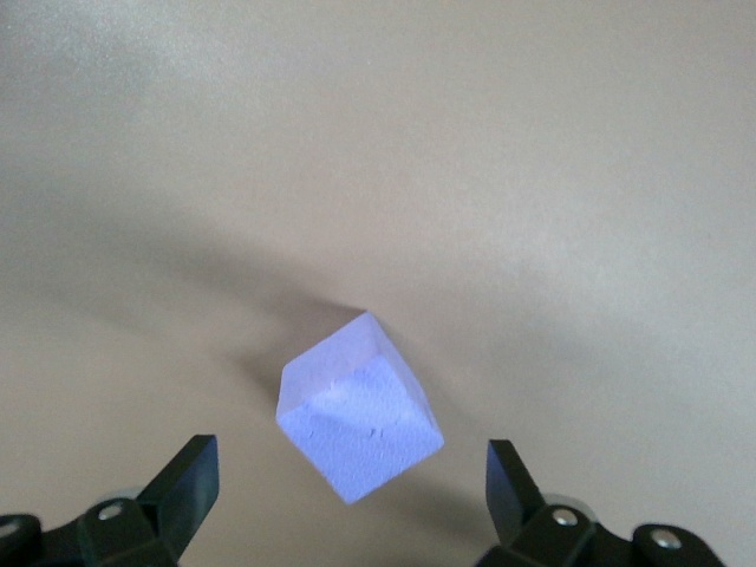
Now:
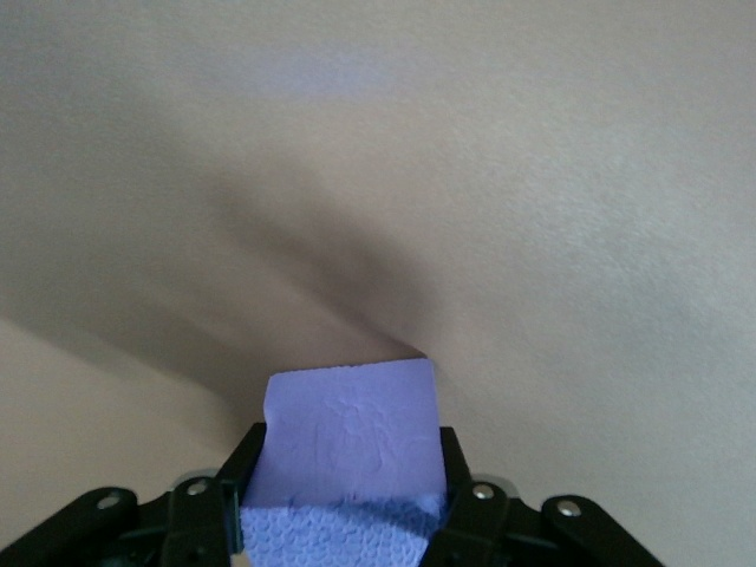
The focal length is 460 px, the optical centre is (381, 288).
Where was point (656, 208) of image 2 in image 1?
[455, 211]
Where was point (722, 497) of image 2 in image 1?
[579, 390]
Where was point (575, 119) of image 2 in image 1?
[392, 175]
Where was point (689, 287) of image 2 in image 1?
[494, 252]
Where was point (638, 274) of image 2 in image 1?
[461, 251]
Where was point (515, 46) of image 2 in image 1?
[348, 146]
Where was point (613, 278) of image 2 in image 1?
[447, 257]
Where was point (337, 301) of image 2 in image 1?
[287, 308]
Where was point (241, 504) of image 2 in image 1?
on the gripper
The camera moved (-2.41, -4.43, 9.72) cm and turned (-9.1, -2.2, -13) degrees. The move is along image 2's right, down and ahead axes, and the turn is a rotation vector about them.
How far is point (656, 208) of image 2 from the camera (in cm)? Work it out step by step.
Match in image 1: (455, 211)
Lens distortion: small
With the camera's turn undone = (455, 211) rotated by (9.1, 2.2, 13) degrees = (501, 155)
Disparity in x = 501 - 656 = -155 px
Pixels from centre = 501 - 381 = 120 px
Depth = (focal length * move right - pixels from centre * move ahead) / disparity = (460 * (-2.41) - 120 * 9.72) / (-155) = (-1108.6 - 1166.4) / (-155) = -2275 / (-155) = 14.7 cm
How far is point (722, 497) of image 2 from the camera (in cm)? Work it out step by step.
Match in image 1: (579, 390)
Lens distortion: small
With the camera's turn undone = (579, 390) rotated by (9.1, 2.2, 13) degrees = (574, 360)
Disparity in x = 574 - 722 = -148 px
Pixels from centre = 574 - 381 = 193 px
Depth = (focal length * move right - pixels from centre * move ahead) / disparity = (460 * (-2.41) - 193 * 9.72) / (-148) = (-1108.6 - 1875.96) / (-148) = -2984.56 / (-148) = 20.2 cm
